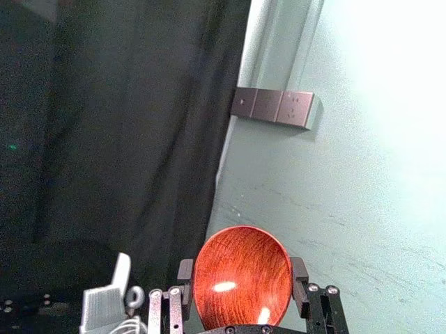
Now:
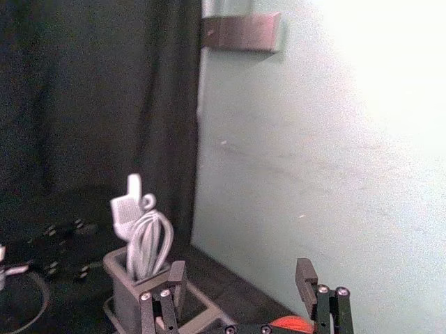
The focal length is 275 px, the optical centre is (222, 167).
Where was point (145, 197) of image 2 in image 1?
[133, 290]
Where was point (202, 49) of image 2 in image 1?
[231, 116]
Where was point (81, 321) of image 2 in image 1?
out of view
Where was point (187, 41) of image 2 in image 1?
[216, 107]
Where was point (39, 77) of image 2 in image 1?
[61, 122]
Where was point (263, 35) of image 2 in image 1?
[296, 111]
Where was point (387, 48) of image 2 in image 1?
[434, 142]
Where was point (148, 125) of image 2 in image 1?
[161, 184]
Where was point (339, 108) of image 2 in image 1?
[375, 199]
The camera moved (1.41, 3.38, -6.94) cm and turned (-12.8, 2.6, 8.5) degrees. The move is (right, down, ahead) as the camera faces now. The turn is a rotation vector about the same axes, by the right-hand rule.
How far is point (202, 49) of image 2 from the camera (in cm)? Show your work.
In image 1: (231, 116)
Lens distortion: small
Corrected for the turn = (231, 116) rotated by (12.8, -2.6, -8.5) degrees = (206, 49)
Shift in x = 206 − 202 = 4 px, too small to triangulate
Depth by eye ≈ 88.8 cm
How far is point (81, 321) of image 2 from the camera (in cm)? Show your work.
In image 1: out of view, so can't triangulate
Depth by eye ≈ 44.0 cm
